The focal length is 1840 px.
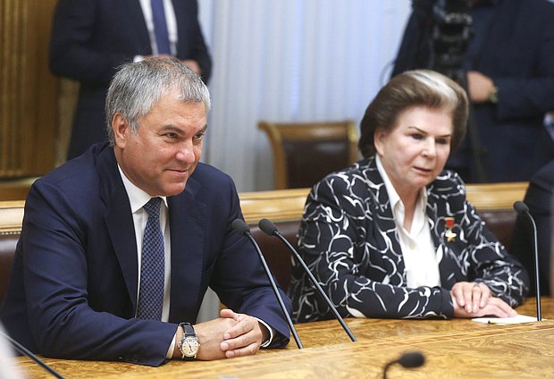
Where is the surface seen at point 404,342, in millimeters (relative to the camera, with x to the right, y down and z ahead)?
(279, 336, 4043)

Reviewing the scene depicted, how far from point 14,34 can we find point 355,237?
4.00 m

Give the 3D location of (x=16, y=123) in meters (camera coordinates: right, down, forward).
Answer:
(-1.35, -0.34, 9.57)

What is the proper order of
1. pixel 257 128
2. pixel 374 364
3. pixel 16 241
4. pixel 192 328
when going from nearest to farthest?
pixel 374 364 < pixel 192 328 < pixel 16 241 < pixel 257 128

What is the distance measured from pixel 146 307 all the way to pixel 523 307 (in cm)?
168

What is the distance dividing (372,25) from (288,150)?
156 cm

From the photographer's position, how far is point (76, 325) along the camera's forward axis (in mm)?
4234

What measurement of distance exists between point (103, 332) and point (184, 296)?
70cm

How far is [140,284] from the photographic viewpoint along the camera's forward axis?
4.72 metres

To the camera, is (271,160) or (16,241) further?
(271,160)

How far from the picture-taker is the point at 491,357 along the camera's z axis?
390 centimetres

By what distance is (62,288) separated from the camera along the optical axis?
4348 mm

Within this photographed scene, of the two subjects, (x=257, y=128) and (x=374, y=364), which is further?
(x=257, y=128)

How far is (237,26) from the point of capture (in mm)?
10155

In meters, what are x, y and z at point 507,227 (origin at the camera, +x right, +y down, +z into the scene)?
(0.89, 0.15, 7.11)

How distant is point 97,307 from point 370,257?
1.41 metres

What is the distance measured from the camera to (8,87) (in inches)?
372

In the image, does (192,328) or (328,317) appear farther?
(328,317)

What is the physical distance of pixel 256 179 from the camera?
1058cm

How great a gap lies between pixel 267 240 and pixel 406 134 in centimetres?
58

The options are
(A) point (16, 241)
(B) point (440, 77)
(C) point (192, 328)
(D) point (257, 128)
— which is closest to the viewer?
(C) point (192, 328)

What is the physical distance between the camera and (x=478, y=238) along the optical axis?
633 centimetres

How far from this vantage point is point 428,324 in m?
5.42
